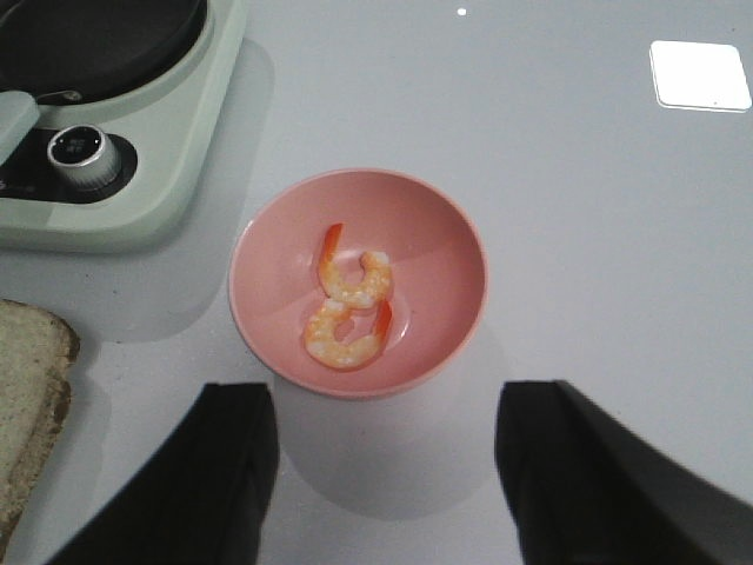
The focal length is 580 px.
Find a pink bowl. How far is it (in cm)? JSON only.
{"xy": [391, 212], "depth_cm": 34.8}
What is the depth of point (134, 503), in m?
0.081
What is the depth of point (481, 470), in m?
0.311
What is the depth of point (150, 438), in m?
0.322
